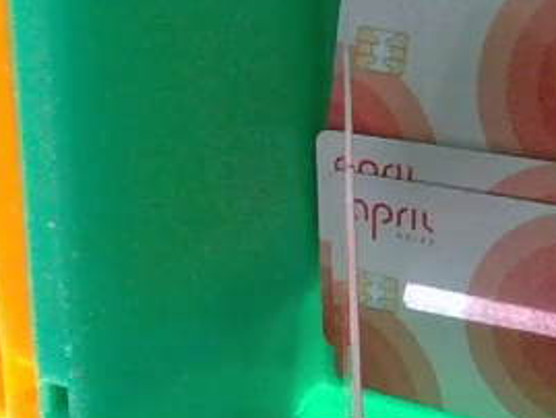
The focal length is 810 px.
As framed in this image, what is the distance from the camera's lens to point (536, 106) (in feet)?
0.491

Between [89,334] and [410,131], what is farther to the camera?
[410,131]

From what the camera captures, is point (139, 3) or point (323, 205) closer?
point (139, 3)

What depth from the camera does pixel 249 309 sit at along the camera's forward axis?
16.7 cm

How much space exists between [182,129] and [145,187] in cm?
1.3

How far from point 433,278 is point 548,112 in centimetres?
4.3

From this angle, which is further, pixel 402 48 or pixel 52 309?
pixel 402 48

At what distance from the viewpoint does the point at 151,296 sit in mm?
141

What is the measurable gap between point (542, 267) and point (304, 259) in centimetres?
5.2

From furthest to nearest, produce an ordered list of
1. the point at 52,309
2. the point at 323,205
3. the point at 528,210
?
the point at 323,205 > the point at 528,210 > the point at 52,309

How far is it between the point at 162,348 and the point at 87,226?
0.029 m

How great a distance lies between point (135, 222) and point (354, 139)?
56 mm

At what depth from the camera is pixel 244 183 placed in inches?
6.29

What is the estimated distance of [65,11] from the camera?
0.389ft

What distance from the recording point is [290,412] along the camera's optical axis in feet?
0.617

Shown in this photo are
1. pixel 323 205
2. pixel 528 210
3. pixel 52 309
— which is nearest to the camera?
pixel 52 309

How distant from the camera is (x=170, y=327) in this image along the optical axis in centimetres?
14.7

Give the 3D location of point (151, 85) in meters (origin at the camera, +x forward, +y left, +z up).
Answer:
(0.134, 0.020, 0.020)

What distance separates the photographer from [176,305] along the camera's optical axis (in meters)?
0.147

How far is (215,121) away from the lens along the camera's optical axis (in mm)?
149

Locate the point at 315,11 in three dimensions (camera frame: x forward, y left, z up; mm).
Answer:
(171, -8, 42)

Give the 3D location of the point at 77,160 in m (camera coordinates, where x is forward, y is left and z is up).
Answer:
(0.124, 0.030, 0.007)

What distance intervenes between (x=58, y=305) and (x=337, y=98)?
0.242ft
